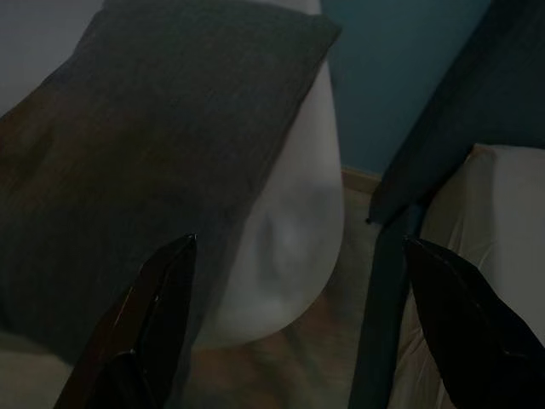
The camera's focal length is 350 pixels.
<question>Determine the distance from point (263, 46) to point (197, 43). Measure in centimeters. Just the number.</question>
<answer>6.1</answer>
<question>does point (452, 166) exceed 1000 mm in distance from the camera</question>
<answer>no</answer>
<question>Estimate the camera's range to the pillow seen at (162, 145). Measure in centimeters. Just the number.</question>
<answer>26.1</answer>
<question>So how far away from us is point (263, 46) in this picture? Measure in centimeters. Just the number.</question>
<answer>32.3</answer>
